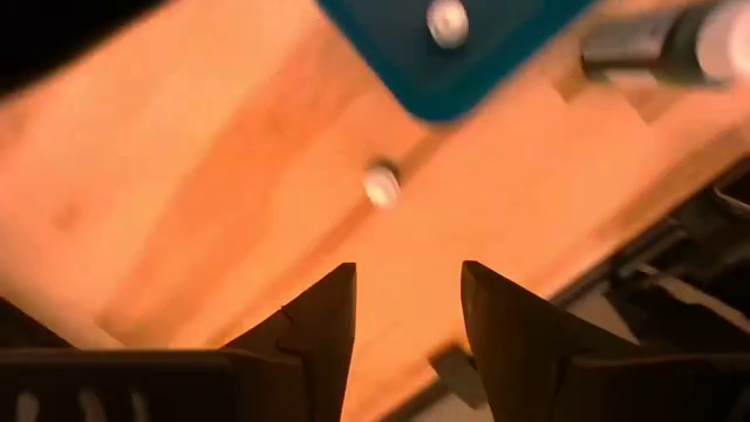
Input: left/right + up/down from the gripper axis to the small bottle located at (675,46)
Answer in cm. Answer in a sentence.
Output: The sideways and vertical offset from the gripper's axis to the small bottle located at (675,46) is 10.9cm right and 6.7cm up.
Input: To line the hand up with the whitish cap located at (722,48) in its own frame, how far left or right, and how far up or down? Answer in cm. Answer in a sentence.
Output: The sideways and vertical offset from the gripper's axis to the whitish cap located at (722,48) is 11.1cm right and 6.5cm up.
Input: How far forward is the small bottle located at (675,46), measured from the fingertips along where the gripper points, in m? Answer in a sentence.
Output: The remaining forward travel before the fingers are even with the small bottle located at (675,46) is 0.068m.
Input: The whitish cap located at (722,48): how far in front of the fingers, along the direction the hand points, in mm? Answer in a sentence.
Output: Measured along the approach axis, the fingertips are short of the whitish cap located at (722,48) by 49mm.
